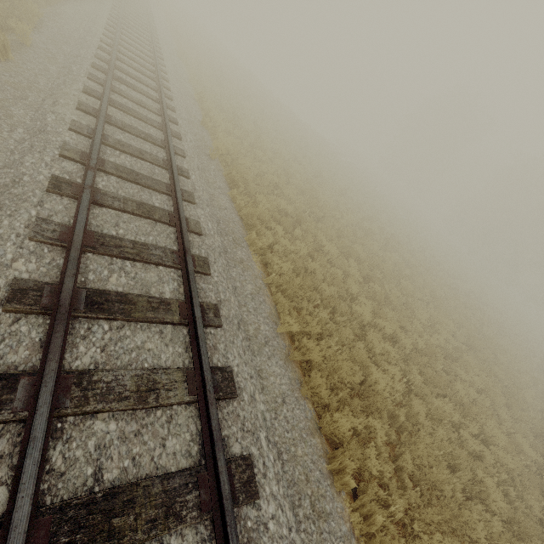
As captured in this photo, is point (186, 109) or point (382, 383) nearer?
point (382, 383)

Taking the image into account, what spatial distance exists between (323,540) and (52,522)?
2852 millimetres

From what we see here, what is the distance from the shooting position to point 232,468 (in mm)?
2963

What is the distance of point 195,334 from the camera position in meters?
3.79

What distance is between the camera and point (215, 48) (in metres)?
34.4

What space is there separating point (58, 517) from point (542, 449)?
43.6 feet

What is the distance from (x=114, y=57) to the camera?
29.3 ft

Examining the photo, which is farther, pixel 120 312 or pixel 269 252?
pixel 269 252

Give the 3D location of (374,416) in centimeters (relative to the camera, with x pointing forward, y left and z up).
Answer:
(573, -216, -304)

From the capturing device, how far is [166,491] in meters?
2.51

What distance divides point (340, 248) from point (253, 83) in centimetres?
2956

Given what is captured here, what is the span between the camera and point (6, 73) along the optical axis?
18.7ft

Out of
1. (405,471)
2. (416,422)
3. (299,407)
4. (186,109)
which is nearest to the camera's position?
(299,407)

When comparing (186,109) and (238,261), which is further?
(186,109)

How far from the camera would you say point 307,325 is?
250 inches

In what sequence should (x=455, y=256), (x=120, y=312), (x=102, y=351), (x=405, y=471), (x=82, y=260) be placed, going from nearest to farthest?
(x=102, y=351)
(x=120, y=312)
(x=82, y=260)
(x=405, y=471)
(x=455, y=256)

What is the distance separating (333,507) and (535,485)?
312 inches

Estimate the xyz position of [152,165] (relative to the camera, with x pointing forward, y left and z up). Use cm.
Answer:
(630, 277, 247)

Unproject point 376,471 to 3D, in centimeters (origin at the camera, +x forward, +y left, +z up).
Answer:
(490, -189, -359)

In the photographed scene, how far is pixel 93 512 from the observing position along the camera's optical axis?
2166 millimetres

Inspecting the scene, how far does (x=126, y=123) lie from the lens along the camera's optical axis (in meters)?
6.77
